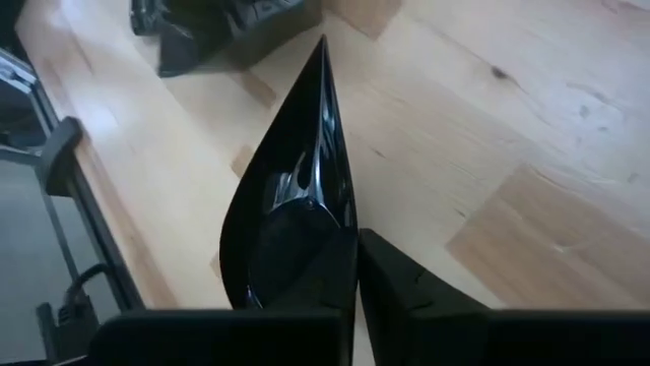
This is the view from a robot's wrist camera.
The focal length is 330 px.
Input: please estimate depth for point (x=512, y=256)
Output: 10.0 cm from the camera.
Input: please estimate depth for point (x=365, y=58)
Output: 13.2 cm from the camera.
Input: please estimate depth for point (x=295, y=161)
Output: 11.7 cm from the camera.
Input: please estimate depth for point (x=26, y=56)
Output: 32.7 cm from the camera.
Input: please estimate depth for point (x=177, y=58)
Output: 14.4 cm from the camera.
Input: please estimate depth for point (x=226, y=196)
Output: 16.4 cm from the camera.
